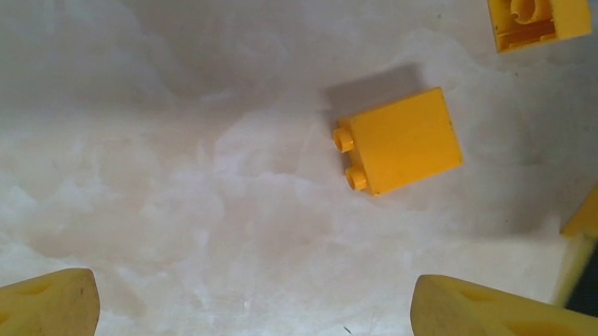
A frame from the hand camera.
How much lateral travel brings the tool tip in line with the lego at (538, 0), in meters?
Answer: Right 0.105 m
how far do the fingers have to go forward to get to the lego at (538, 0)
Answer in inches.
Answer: 3.6 in
